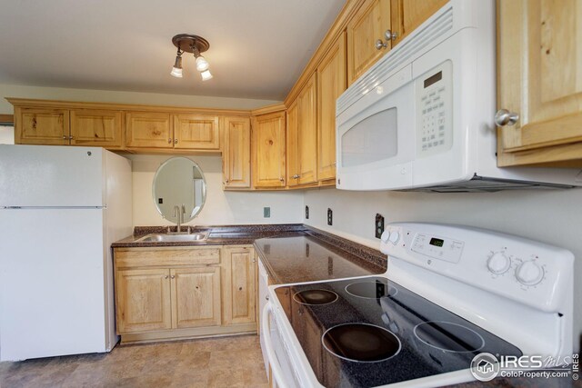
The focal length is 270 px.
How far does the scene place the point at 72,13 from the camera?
1.56m

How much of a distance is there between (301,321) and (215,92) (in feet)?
8.29

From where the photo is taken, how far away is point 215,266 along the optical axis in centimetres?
242

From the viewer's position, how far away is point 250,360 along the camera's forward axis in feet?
6.99

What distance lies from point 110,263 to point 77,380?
0.81 m

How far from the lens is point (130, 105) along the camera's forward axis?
8.17 feet

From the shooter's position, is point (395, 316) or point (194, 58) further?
point (194, 58)

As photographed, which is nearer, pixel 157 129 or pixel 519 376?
pixel 519 376

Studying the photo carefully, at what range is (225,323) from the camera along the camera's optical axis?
244 cm

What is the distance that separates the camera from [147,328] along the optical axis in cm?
233

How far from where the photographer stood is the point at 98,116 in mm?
2463

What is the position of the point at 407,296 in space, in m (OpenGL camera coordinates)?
(0.44, -0.39, -1.03)

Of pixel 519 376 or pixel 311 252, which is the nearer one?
pixel 519 376

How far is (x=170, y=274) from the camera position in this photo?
7.72 ft

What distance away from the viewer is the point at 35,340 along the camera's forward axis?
2.08m

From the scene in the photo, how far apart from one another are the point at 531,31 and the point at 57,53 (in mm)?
2704

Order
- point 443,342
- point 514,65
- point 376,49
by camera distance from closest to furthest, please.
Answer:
1. point 514,65
2. point 443,342
3. point 376,49

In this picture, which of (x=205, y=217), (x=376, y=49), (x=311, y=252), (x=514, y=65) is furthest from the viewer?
(x=205, y=217)

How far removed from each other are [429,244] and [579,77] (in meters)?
0.63

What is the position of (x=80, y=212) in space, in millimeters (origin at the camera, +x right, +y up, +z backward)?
(-1615, -140, -2094)

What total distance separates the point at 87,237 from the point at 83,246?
75 mm

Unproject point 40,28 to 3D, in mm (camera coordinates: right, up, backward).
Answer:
(-1562, 1032, -1701)

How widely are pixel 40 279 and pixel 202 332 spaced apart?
1311mm
